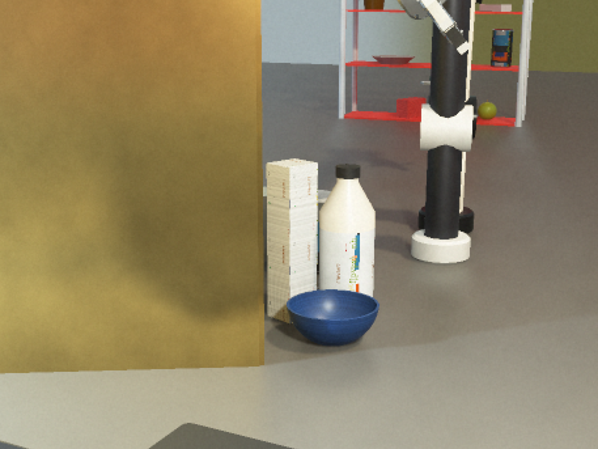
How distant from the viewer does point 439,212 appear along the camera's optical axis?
1.286 m

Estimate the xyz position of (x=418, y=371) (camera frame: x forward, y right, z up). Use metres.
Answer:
(0.911, 0.126, -0.155)

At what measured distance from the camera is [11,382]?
0.888 metres

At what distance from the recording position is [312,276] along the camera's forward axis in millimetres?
1059

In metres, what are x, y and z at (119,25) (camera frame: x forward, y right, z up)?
(0.832, -0.169, 0.187)

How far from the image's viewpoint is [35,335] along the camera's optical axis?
0.903m

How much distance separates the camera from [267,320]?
3.483ft

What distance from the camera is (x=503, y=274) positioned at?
4.076 ft

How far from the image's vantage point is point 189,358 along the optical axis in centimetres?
91.8

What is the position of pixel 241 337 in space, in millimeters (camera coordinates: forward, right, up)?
(915, -60, -118)

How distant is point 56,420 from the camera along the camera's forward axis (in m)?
0.806

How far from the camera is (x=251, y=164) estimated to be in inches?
34.30

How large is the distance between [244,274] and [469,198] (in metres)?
0.934
